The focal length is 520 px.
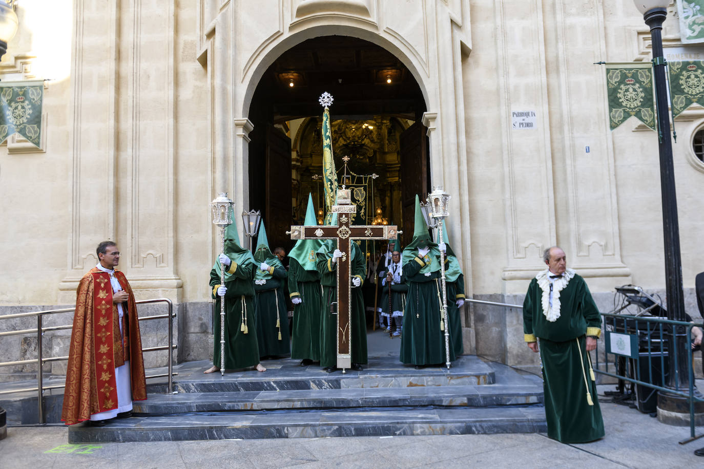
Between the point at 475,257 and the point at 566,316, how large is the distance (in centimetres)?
335

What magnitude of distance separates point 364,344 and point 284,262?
6.42 meters

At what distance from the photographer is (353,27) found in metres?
8.65

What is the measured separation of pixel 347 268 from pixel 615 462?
12.2 ft

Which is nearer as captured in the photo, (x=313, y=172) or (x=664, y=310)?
(x=664, y=310)

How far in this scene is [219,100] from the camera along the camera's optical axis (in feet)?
27.4

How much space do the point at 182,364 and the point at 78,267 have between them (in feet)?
7.57

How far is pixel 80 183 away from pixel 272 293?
140 inches

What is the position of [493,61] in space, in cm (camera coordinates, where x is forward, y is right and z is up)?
(852, 232, 284)

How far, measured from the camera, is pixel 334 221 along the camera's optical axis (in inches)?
283

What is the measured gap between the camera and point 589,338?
497 cm

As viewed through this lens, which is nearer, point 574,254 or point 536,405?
point 536,405

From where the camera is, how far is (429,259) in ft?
24.0

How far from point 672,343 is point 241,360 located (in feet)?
16.8

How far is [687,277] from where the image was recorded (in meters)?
7.92

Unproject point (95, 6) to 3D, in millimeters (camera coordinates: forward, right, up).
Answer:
(8742, -4320, 3829)

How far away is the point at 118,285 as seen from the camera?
5918mm

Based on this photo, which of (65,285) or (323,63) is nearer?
(65,285)

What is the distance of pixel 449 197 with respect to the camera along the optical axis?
7.24 meters

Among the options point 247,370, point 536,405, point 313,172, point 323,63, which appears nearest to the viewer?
point 536,405

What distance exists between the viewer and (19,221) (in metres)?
8.53

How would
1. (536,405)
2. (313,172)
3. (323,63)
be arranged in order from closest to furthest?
(536,405) < (323,63) < (313,172)

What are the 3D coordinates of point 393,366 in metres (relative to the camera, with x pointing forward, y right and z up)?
(7.16, 0.57, -1.82)
